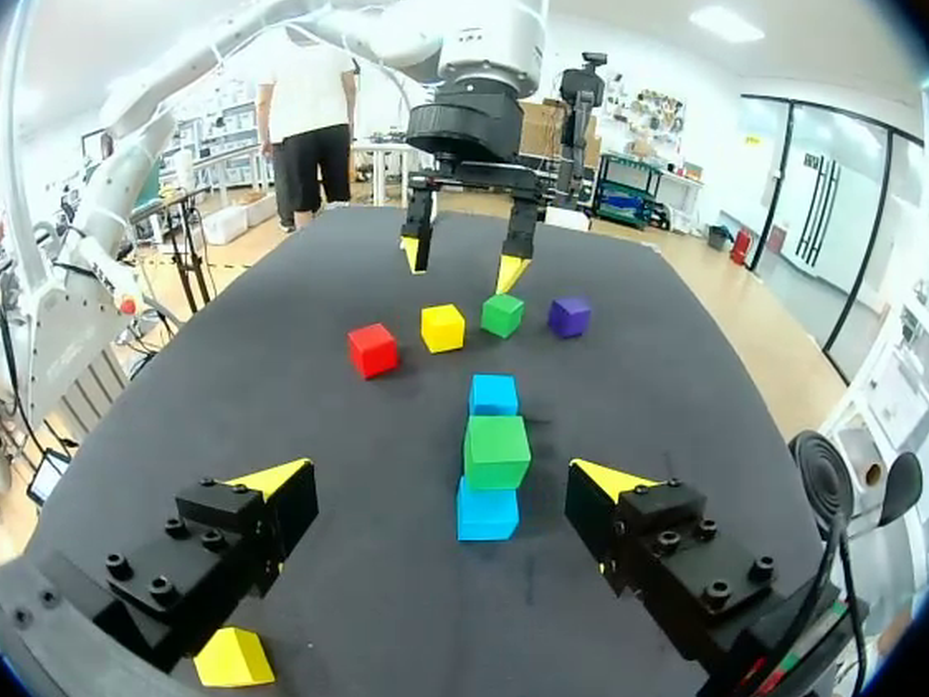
With the photo rotated by two full turns, is the purple cube at (569, 312) to the right or left of the red cube at (374, 350)? right
Numbering them 1 and 2 from the left in this photo, which gets number 1, the purple cube at (569, 312) or the red cube at (374, 350)? the red cube
